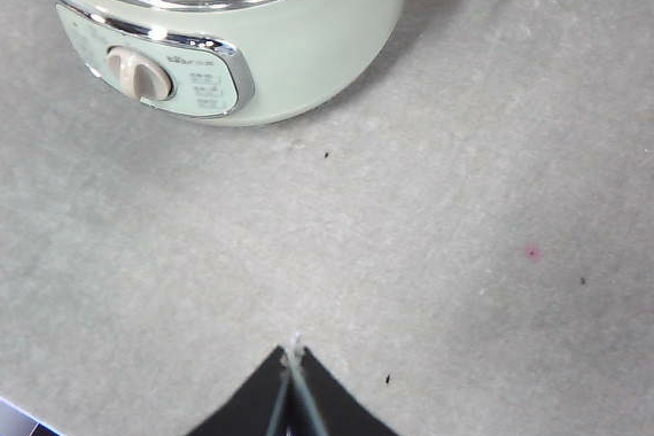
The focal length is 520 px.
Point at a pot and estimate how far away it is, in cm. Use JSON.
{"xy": [254, 41], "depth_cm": 28.1}
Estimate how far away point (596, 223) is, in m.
0.36
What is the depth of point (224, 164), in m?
0.38
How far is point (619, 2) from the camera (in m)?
0.40
